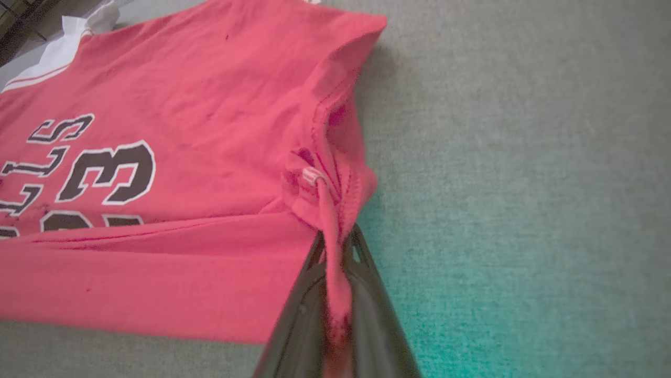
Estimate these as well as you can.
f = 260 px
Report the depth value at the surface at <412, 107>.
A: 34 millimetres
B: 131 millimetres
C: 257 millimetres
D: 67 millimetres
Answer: B
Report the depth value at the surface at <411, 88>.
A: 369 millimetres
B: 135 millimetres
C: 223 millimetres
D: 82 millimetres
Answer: B
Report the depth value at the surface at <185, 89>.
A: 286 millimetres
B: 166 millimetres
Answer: B
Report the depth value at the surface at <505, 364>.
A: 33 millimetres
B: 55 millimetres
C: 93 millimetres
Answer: C
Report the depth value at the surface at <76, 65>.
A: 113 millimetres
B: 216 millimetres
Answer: B
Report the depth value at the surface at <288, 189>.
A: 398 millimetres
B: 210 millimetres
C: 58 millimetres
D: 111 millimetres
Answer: D
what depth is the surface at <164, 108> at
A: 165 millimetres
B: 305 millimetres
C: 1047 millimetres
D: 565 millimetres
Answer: A
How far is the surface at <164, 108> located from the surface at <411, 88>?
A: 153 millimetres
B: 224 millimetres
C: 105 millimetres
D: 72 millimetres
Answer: A
